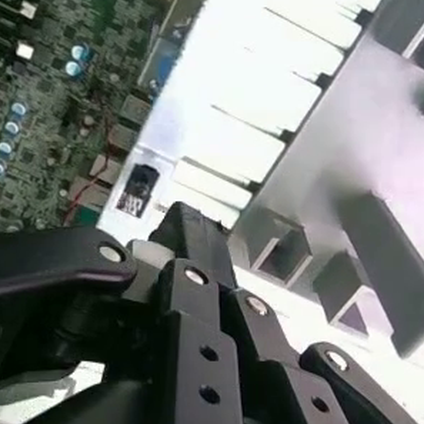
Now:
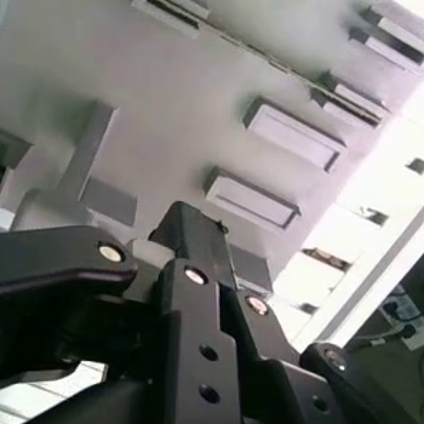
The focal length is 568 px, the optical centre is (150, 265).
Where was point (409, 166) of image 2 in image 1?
out of view
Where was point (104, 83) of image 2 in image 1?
[380, 179]
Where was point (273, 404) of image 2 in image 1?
on the gripper
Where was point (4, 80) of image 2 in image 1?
[292, 175]
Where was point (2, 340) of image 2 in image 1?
on the gripper
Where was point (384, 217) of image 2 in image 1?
out of view
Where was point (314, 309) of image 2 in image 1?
out of view
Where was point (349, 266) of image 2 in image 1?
out of view
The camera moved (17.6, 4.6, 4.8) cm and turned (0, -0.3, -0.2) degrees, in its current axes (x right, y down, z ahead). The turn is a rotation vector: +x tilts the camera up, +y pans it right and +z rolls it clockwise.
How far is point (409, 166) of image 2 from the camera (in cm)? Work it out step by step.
Match in image 1: out of view, so can't triangulate
Depth by eye ≈ 34.4 cm
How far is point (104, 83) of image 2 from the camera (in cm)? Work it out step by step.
Match in image 1: (380, 179)
Lens distortion: small
With the camera's turn undone = (380, 179) rotated by (0, 0.3, 0.2) degrees = (384, 180)
Disparity in x = 384 - 104 = 280 px
Pixels from centre = 384 - 150 = 234 px
Depth = (focal length × move right - pixels from centre × move ahead) / disparity = (568 × 17.6 - 234 × 4.8) / 280 = (9996.8 - 1123.2) / 280 = 8873.6 / 280 = 31.7 cm
